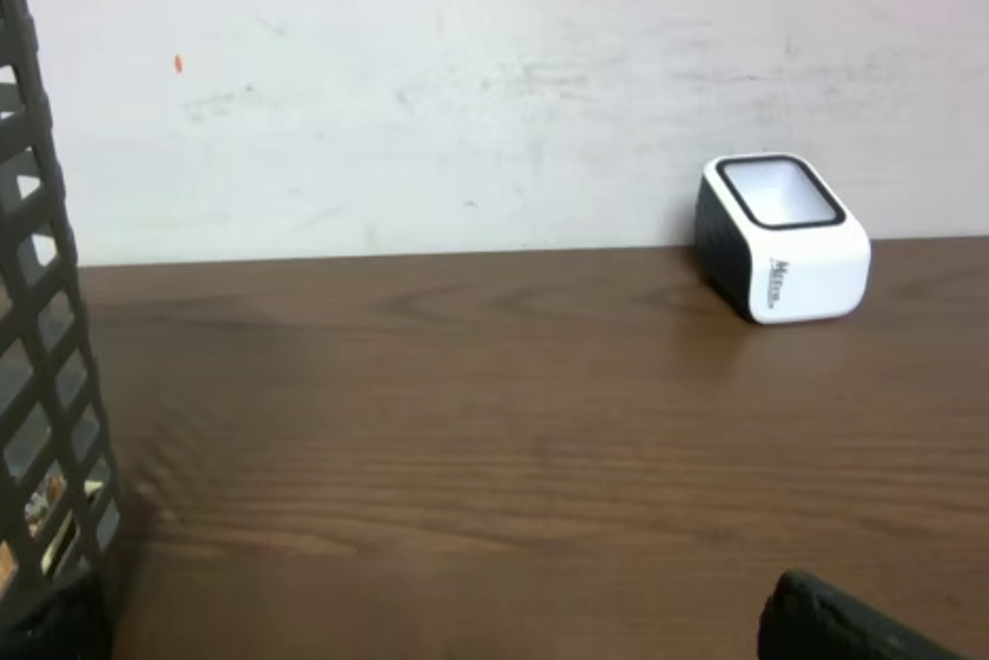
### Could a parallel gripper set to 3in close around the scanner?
Nope

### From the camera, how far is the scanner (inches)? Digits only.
18.2

